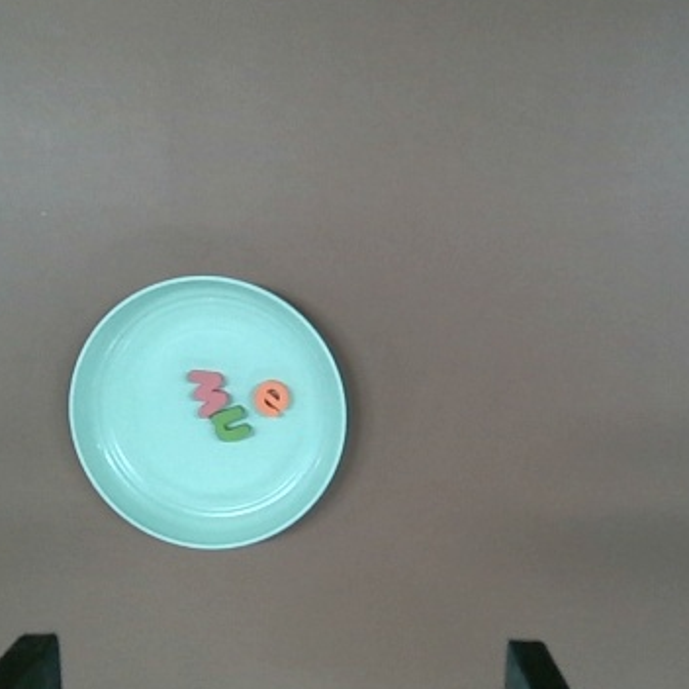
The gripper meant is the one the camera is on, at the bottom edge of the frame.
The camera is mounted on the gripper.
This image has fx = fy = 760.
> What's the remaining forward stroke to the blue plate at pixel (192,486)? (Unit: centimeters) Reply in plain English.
Depth-wise, along the approach, the blue plate at pixel (192,486) lies in front of the fingers by 40.0 centimeters.
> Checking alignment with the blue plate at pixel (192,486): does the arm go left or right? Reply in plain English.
From the hand's current position, the blue plate at pixel (192,486) is to the left.
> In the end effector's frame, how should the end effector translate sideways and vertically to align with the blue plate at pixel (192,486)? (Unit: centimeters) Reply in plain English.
To line the gripper up with the blue plate at pixel (192,486) in its own frame, it should move 9.5 centimeters left and 6.6 centimeters down.
